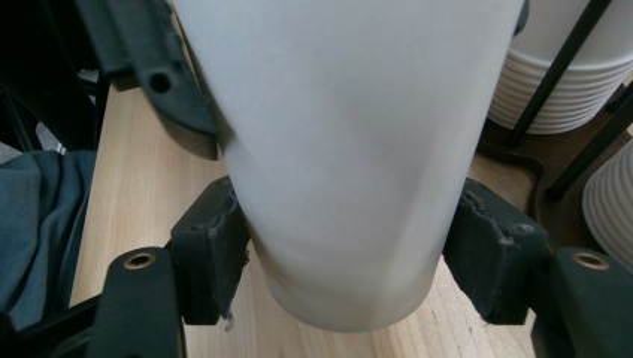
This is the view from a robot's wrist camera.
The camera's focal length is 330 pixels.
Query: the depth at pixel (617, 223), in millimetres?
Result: 144 millimetres
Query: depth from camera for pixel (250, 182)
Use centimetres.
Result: 6.5 centimetres
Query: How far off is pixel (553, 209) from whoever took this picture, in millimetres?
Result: 170 millimetres
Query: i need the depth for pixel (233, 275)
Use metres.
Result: 0.079 metres
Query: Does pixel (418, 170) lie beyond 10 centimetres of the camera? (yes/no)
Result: no
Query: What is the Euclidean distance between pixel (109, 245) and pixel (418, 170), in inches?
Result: 8.9 inches
